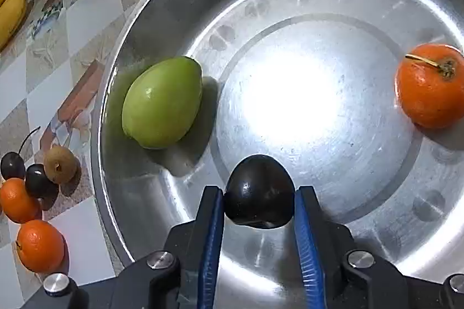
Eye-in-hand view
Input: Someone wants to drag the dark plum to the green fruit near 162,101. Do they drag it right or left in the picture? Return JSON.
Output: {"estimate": "left"}
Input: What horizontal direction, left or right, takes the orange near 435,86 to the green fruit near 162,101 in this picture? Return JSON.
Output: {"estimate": "left"}
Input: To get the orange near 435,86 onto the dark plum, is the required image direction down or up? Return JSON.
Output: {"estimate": "down"}
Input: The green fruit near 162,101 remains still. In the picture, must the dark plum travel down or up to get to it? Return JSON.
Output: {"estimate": "up"}
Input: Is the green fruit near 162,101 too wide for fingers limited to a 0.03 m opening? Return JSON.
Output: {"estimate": true}
